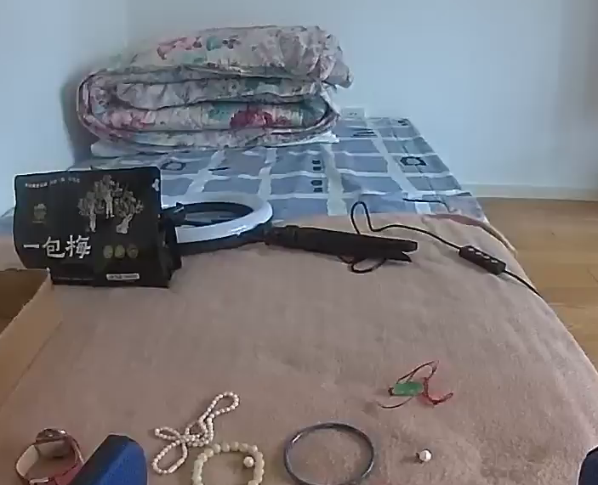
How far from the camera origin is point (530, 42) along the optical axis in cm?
170.8

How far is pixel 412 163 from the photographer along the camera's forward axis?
1227 millimetres

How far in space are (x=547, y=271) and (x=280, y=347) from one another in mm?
1116

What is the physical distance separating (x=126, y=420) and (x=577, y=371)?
0.436 meters

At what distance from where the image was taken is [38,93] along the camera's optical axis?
1208mm

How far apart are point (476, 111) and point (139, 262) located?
154.7cm

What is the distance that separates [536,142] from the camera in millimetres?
1859

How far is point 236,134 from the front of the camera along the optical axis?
140.8 centimetres

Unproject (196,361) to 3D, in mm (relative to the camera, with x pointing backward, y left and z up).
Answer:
(-506, 103, -117)

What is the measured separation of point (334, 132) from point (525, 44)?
832 mm

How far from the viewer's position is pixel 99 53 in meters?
1.553

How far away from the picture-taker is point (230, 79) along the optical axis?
1349 millimetres

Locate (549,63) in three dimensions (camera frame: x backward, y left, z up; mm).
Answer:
(-1730, -921, 698)

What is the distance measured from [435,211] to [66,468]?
0.733m

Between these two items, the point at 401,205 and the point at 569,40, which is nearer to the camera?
the point at 401,205

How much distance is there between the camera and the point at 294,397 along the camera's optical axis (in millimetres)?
449

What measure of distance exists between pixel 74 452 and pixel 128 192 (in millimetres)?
355

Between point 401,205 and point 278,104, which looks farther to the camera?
point 278,104

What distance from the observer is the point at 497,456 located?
367mm

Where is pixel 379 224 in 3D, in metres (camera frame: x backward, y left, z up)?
(-0.810, -0.125, 0.028)

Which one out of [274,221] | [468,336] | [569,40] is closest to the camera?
[468,336]

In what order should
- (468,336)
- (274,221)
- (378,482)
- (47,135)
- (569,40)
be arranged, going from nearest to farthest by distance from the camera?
1. (378,482)
2. (468,336)
3. (274,221)
4. (47,135)
5. (569,40)

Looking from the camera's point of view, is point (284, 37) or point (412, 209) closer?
point (412, 209)
